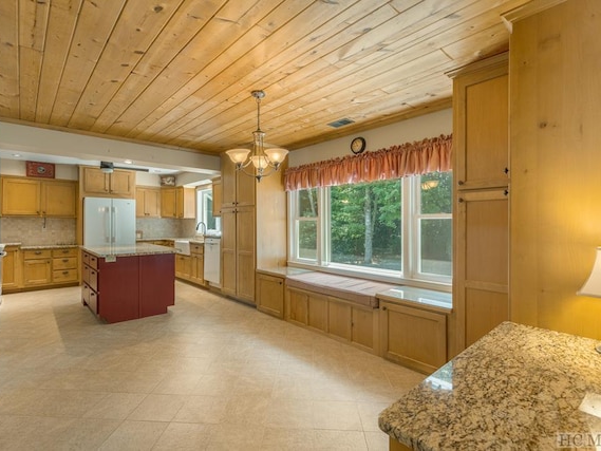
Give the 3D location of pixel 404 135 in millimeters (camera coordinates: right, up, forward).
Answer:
(1080, 943, 3476)

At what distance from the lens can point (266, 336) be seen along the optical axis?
142 inches

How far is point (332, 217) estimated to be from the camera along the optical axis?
4.41m

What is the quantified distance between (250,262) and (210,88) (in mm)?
2622

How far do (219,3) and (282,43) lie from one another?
0.49 meters

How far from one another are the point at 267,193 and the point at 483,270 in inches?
118

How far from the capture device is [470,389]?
1.00 meters

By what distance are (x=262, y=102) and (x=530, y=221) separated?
2321 mm

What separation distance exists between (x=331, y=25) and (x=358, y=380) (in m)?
2.51

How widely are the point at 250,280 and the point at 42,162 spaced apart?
465 cm

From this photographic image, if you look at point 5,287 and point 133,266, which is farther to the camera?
point 5,287

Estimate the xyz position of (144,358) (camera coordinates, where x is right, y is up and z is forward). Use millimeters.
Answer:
(-1448, -1228, 2966)

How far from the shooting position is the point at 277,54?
2.17 m

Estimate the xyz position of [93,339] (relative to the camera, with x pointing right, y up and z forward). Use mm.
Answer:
(-2221, -1221, 3419)

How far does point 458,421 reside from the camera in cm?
82

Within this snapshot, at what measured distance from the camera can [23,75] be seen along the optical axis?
243cm

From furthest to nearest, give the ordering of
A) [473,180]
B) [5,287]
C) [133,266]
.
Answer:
[5,287], [133,266], [473,180]

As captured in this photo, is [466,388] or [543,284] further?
[543,284]

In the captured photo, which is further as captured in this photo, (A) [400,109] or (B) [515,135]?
(A) [400,109]

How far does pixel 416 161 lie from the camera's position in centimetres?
325

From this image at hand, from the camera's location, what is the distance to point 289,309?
4.07 metres

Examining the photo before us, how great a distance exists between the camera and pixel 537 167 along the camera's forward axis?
5.70ft

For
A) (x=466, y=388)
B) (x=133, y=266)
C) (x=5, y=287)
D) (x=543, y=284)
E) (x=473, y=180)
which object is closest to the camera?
(x=466, y=388)
